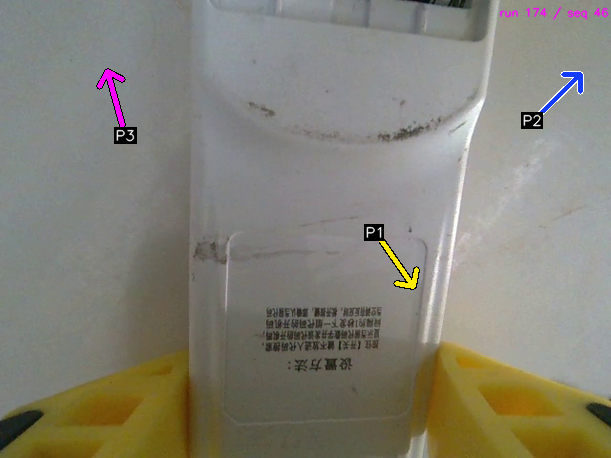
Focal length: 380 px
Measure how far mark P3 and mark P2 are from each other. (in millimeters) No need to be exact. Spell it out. One hundred seven millimetres
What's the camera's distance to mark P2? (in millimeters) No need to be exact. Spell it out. Eighty-nine millimetres
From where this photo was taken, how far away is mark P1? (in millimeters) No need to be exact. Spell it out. Seventy-seven millimetres
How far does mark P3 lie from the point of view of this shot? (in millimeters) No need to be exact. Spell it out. Seventy-six millimetres
